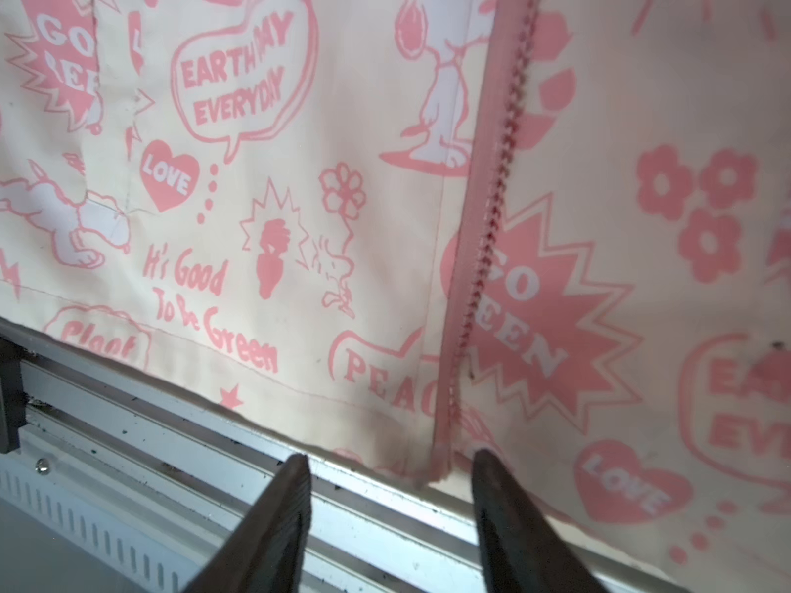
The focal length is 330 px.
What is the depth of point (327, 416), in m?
0.128
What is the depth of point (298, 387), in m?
0.130
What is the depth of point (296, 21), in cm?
10.1
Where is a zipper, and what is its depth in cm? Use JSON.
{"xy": [510, 35], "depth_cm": 8.4}
